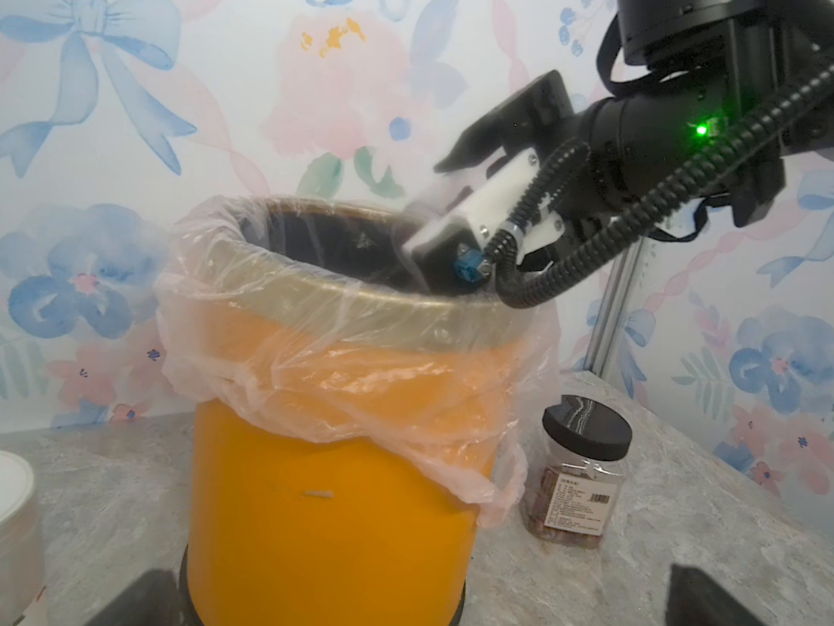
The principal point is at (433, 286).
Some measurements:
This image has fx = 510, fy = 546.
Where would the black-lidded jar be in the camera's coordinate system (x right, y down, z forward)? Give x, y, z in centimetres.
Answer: [15.2, 11.7, 47.2]
